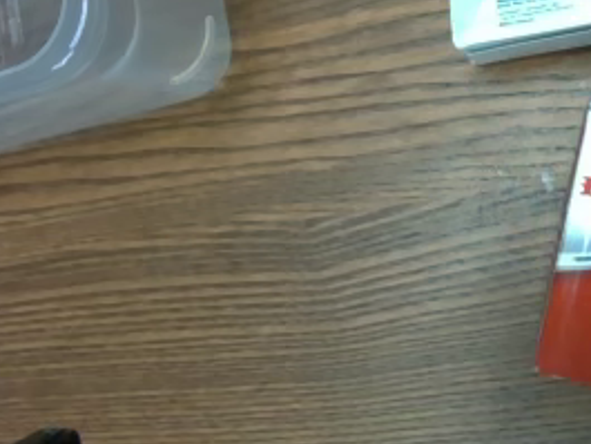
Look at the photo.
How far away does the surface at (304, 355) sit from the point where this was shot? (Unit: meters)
About 0.279 m
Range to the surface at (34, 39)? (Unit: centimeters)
About 32.0 cm
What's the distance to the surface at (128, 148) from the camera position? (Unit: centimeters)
About 30.5 cm
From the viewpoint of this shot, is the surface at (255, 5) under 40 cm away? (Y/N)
Y
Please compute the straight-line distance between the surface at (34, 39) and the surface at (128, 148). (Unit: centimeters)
About 6.3 cm
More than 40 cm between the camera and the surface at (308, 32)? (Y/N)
N
